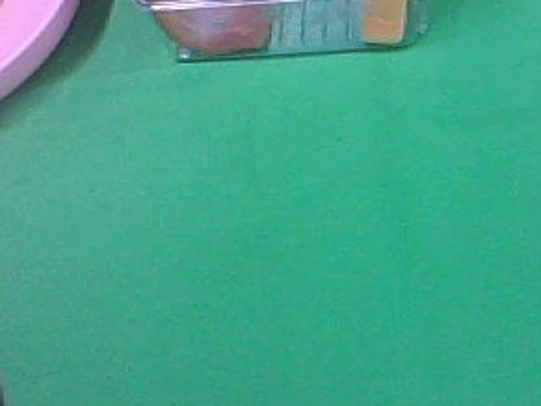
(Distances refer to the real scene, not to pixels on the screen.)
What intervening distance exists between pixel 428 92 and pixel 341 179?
5.9 centimetres

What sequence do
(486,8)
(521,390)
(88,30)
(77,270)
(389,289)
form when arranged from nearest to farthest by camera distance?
1. (521,390)
2. (389,289)
3. (77,270)
4. (486,8)
5. (88,30)

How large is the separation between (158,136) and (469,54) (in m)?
0.145

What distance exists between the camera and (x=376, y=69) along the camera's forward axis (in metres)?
0.418

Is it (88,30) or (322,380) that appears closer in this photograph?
(322,380)

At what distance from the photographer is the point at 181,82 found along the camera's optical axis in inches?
17.16

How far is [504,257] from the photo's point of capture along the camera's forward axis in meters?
0.357

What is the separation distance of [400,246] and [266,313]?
0.194ft

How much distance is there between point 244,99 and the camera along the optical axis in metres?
0.423

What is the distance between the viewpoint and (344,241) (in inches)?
14.74

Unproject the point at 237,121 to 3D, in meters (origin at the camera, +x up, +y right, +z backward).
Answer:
(0.036, -0.015, -0.418)

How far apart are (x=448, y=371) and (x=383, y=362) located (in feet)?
0.079

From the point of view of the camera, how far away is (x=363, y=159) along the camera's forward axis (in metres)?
0.394

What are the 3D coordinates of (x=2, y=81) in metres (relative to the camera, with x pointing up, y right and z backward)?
(0.056, -0.123, -0.436)

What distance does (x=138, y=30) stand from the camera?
0.459m

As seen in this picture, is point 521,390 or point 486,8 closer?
point 521,390

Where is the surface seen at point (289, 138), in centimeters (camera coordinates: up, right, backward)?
(2.8, 0.8, -40.7)

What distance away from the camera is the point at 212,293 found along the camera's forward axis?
1.225ft

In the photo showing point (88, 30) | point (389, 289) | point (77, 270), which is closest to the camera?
point (389, 289)

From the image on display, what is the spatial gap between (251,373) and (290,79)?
14.2cm

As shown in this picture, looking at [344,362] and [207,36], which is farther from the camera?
[207,36]

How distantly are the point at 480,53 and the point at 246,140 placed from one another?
11.3cm

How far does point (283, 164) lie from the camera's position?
400 millimetres
